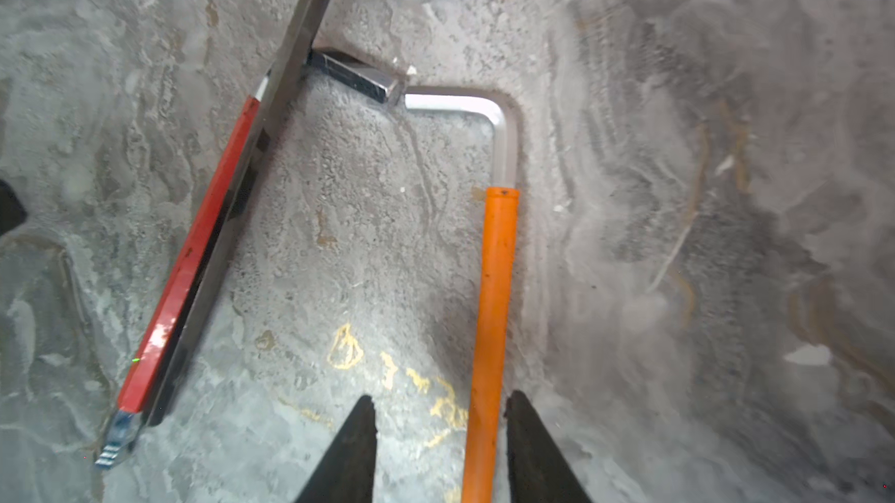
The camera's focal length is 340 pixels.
[request] Which direction, left or right, would you tug the red-sleeved hex key seen at x=192, y=269 to get it farther from the middle of the image? Return JSON.
[reply] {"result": "left"}
[request] If the gripper's lateral error is its position minus the red-sleeved hex key seen at x=192, y=269's, with leftward positive in the camera view, is that error positive or negative? Return JSON.
[reply] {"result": "negative"}
